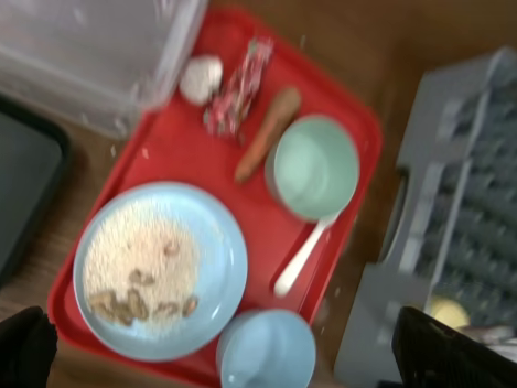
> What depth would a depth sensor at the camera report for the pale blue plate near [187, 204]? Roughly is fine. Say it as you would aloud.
Thirty-nine centimetres
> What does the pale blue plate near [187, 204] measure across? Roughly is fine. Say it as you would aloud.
Eighteen centimetres
